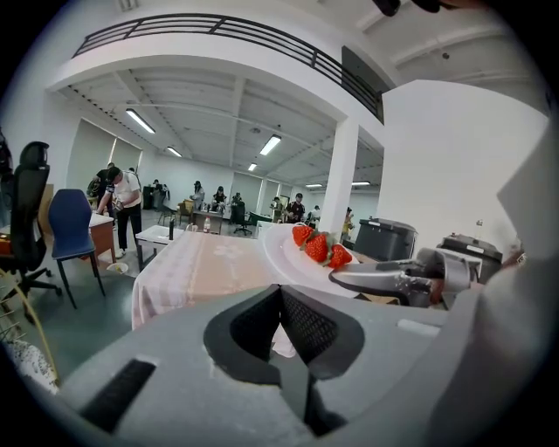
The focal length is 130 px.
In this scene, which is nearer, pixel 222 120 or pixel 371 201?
pixel 222 120

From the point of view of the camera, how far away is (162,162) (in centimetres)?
406.6

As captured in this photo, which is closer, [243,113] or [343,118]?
[343,118]

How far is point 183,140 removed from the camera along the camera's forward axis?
3301mm

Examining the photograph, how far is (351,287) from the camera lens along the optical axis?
12.5cm

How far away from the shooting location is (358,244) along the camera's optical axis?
135.7cm

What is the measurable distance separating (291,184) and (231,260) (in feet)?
15.695

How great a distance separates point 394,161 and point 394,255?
1662 millimetres

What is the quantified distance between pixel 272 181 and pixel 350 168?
400.6cm

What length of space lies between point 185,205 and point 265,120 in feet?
11.148

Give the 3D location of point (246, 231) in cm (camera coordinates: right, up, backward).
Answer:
(-128.2, -41.2, -501.1)

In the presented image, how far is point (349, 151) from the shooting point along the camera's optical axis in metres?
1.479

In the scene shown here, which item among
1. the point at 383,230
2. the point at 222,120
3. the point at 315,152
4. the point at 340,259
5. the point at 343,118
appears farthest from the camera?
the point at 315,152

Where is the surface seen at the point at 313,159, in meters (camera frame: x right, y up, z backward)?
(1.057, 1.965, -3.869)

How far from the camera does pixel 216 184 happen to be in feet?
16.566

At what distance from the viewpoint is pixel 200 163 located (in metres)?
4.665

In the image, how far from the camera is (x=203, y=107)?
1.801 m

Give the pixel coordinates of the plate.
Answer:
(284, 253)
